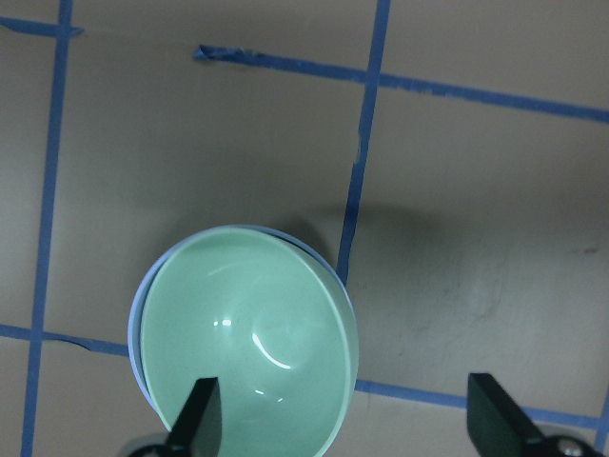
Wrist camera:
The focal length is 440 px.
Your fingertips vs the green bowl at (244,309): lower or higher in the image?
Lower.
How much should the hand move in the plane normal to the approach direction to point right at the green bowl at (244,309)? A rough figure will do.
Left by 6cm / down by 2cm.
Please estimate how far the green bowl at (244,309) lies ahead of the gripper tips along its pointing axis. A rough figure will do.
Approx. 18cm.
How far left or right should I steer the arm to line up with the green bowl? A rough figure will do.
Left by 6cm.
